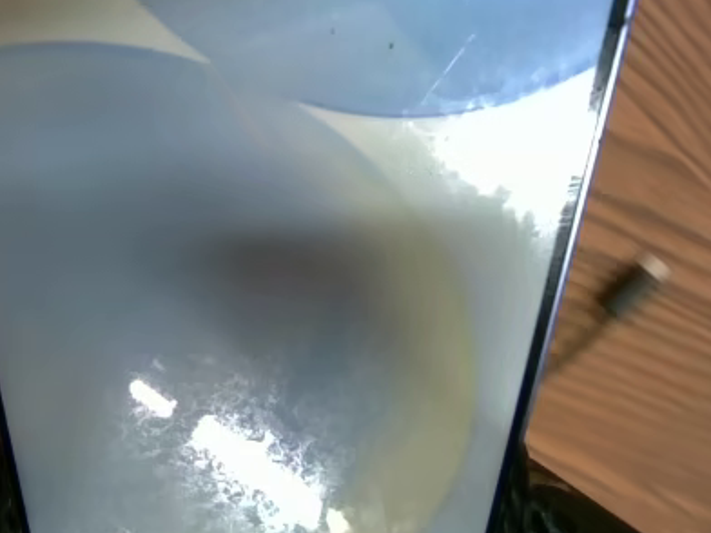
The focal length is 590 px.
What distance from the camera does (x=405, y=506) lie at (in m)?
0.09

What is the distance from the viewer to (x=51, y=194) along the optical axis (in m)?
0.06

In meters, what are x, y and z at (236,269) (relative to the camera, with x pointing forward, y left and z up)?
(0.071, 0.015, 0.000)

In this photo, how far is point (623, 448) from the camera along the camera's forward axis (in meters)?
0.32

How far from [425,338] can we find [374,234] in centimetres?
1.6

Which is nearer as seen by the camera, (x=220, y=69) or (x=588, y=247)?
(x=220, y=69)

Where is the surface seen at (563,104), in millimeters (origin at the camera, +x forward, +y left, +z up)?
(68, -22, 18)

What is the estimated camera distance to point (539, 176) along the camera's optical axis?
7.1 cm

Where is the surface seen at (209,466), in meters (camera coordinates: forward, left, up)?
(0.082, 0.021, -0.029)

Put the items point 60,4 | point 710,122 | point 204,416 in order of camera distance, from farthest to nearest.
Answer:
1. point 710,122
2. point 204,416
3. point 60,4

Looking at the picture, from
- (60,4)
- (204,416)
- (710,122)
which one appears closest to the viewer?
(60,4)

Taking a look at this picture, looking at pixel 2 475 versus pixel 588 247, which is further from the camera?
pixel 588 247

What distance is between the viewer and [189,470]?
82 mm

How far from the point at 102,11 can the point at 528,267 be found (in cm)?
5.7

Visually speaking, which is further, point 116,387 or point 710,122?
point 710,122

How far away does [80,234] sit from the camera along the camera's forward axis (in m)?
0.07

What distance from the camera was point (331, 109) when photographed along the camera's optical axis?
0.07 meters

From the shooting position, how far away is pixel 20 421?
0.244 feet

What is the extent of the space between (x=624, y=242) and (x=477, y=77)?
0.19 metres

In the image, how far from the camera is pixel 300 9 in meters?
0.06

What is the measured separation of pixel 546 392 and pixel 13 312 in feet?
0.79

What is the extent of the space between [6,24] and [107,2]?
0.01m

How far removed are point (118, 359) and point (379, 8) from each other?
0.05 meters
